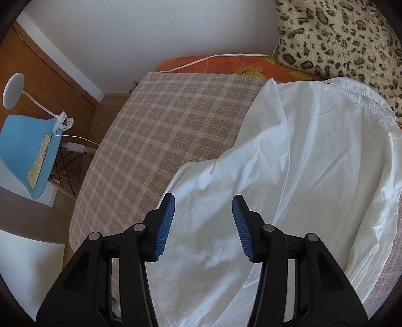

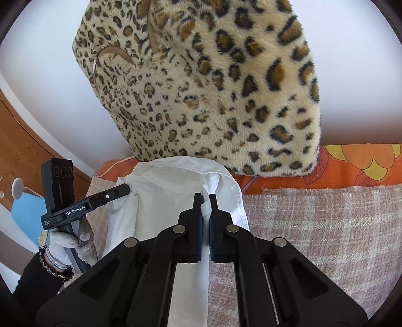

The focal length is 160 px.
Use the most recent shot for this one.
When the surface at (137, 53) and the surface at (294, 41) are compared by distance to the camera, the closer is the surface at (294, 41).
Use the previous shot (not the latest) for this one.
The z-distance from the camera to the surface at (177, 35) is 35.9 cm.
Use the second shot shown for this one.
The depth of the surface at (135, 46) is 15.0 cm.
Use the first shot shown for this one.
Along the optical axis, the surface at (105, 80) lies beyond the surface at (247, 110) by 68.6 cm.
